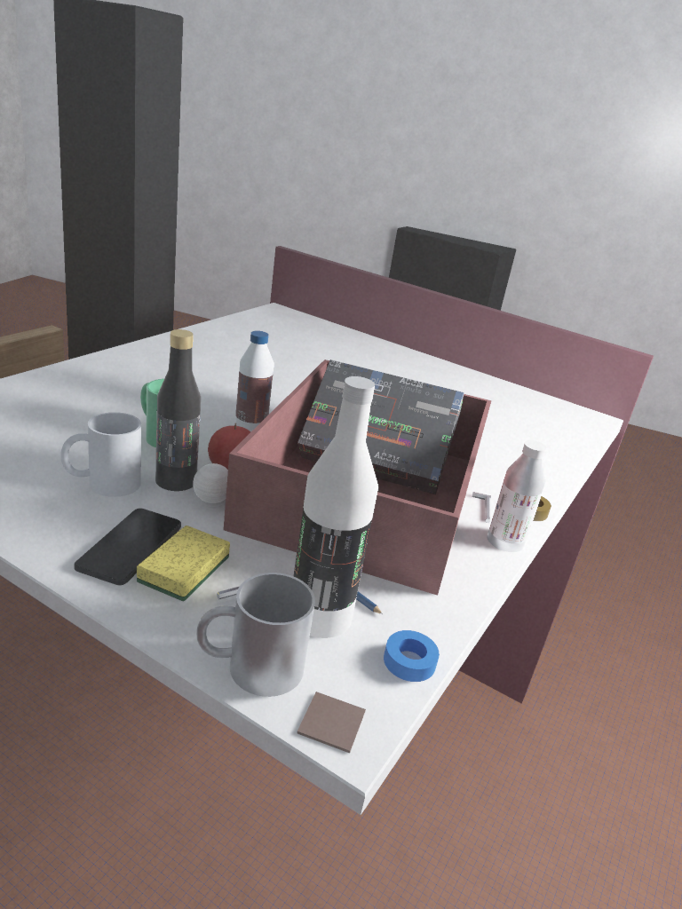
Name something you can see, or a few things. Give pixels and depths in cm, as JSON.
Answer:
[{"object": "bottle", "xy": [338, 515], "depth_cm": 71.7}]

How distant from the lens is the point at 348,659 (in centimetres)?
77.4

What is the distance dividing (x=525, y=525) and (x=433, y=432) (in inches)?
8.20

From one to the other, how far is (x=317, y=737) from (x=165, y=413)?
48.9 centimetres

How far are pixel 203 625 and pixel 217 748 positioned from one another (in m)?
1.108

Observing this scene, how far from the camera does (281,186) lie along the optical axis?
152.22 inches

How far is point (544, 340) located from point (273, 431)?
78.8cm

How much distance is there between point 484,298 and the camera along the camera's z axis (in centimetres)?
355.2

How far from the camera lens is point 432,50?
3370 millimetres

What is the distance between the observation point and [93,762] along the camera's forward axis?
1577 mm

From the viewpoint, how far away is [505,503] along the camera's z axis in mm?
979

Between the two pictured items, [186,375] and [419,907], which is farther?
[419,907]

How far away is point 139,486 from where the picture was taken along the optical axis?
1.013 meters

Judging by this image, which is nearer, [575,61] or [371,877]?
[371,877]

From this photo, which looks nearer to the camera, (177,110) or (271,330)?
(271,330)

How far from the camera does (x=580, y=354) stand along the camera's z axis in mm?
1516

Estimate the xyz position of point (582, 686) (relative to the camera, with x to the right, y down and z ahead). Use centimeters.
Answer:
(69.7, 66.9, 201.2)

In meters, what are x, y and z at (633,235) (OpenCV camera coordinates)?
(1.442, -1.078, 3.440)
